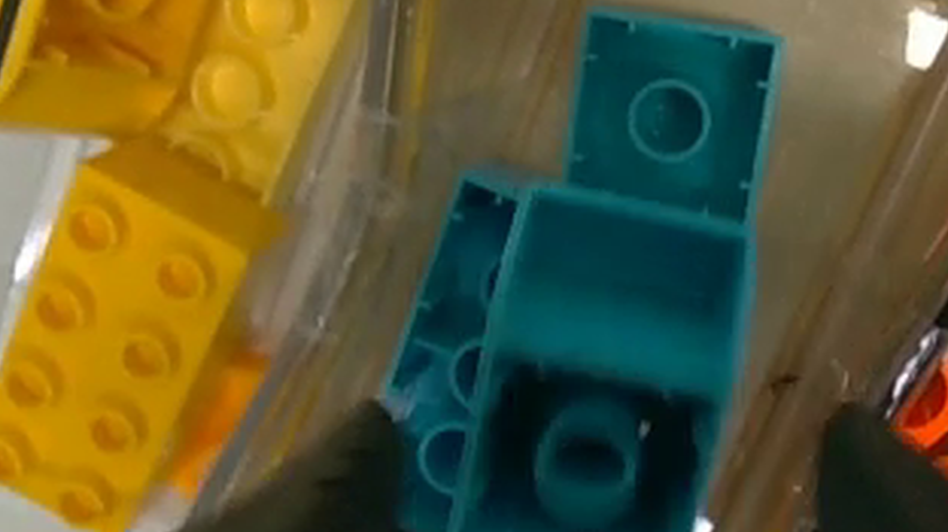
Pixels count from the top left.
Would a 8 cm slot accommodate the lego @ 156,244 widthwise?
Yes
